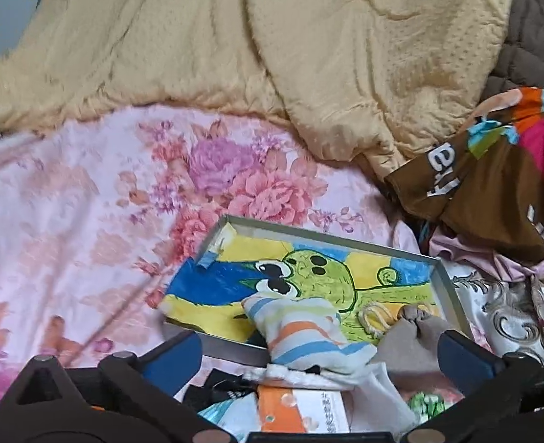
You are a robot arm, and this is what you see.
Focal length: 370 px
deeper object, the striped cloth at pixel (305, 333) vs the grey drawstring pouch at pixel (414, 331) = grey drawstring pouch
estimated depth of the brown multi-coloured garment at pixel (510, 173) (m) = 0.512
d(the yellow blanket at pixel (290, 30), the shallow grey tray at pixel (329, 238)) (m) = 0.531
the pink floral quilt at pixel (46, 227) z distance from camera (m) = 0.398
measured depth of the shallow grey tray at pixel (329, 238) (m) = 0.568
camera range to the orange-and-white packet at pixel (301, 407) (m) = 0.284
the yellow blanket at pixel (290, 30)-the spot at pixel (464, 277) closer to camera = spot at pixel (464, 277)
